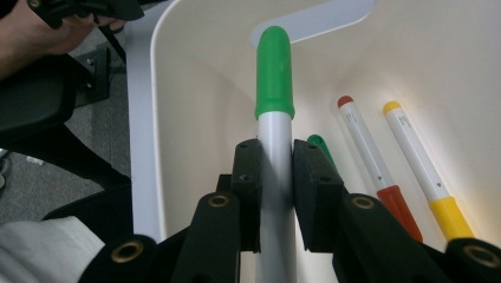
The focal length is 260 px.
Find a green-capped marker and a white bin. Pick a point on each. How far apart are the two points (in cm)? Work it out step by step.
Green-capped marker: at (273, 48), depth ~ 13.7 cm
White bin: at (416, 57), depth ~ 19.5 cm
Difference in the image plane ~ 11.6 cm
Depth difference = 19.5 - 13.7 = 5.8 cm
Straight-line distance = sqrt(difference in the image plane**2 + depth difference**2) = sqrt(11.6**2 + 5.8**2) = 13.0 cm
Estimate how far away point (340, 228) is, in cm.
7.0
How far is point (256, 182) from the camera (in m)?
0.076
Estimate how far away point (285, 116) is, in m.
0.116
